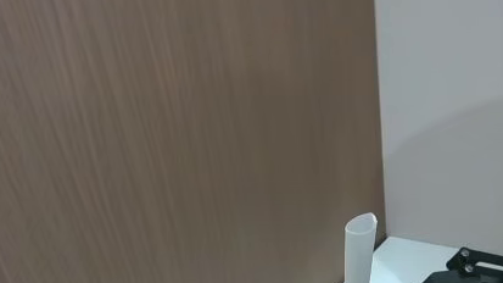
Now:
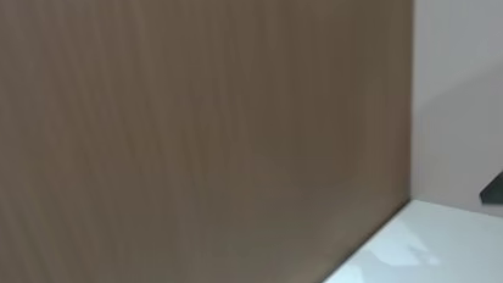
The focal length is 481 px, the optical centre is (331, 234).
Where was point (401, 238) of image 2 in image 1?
[379, 278]
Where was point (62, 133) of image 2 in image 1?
[61, 217]
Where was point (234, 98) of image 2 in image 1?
[212, 167]
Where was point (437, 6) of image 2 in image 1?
[399, 64]
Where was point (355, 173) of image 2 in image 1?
[330, 219]
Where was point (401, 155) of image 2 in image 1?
[375, 197]
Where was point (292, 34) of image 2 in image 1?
[264, 105]
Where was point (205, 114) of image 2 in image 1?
[186, 185]
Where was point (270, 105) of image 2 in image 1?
[246, 169]
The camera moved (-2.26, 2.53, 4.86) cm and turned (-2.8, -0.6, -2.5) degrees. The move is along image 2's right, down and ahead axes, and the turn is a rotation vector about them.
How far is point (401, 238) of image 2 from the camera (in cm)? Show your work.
Match in image 1: (379, 278)
Lens distortion: small
Corrected for the turn = (379, 278) rotated by (2.8, 0.6, 2.5) degrees = (382, 257)
Parallax in x = 382 − 401 = -19 px
Pixels from centre = 382 − 331 = 51 px
Depth = (focal length × move right − pixels from centre × move ahead) ÷ parallax = (481 × (-2.26) − 51 × 4.86) ÷ (-19) = (-1087.06 − 247.86) ÷ (-19) = -1334.92 ÷ (-19) = 70.3 cm
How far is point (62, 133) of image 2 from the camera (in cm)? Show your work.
Match in image 1: (61, 217)
Lens distortion: small
Corrected for the turn = (61, 217) rotated by (2.8, 0.6, 2.5) degrees = (68, 182)
Parallax in y = 182 − 133 = 49 px
Pixels from centre = 182 − 234 = -52 px
Depth = (focal length × move down − pixels from centre × move ahead) ÷ parallax = (481 × 2.53 − (-52) × 4.86) ÷ 49 = (1216.93 − (-252.72)) ÷ 49 = 1469.65 ÷ 49 = 30.0 cm
